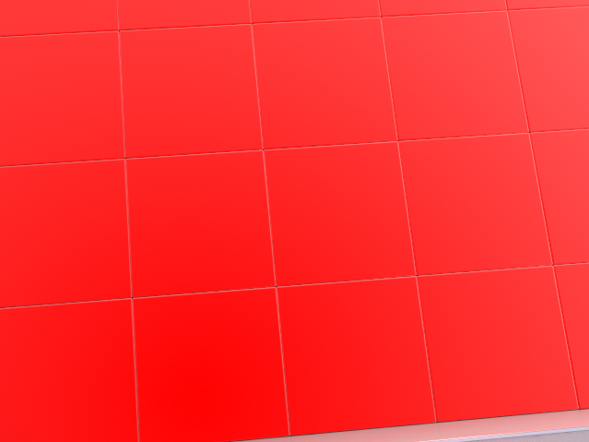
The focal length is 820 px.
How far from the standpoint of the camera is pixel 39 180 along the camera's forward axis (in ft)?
9.33

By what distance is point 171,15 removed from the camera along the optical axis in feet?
9.95

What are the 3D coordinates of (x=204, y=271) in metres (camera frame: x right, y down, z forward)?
(-0.32, 0.18, 2.85)

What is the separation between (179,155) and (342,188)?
0.60m

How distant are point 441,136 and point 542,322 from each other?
0.75 m

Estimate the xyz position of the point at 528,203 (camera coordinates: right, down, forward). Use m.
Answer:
(0.85, -0.07, 3.03)

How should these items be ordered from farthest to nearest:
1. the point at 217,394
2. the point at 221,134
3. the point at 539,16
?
the point at 539,16, the point at 221,134, the point at 217,394

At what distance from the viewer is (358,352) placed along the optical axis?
9.35 feet

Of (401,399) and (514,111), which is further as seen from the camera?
(514,111)

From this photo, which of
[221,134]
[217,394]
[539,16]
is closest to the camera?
[217,394]

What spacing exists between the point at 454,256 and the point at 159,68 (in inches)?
50.1

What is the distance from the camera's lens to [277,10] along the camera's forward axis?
3086 mm

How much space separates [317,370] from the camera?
282 centimetres

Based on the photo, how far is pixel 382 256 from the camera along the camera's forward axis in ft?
9.61

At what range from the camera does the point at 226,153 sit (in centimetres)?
294

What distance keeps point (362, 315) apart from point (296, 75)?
36.0 inches

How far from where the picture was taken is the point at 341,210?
2.95 metres

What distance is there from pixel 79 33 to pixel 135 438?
1.46 meters

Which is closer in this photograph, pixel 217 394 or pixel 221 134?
pixel 217 394

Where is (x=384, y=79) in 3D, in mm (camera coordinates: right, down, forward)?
(339, -531, 3075)

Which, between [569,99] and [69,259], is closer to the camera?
[69,259]

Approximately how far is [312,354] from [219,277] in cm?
41

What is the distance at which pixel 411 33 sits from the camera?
10.3ft
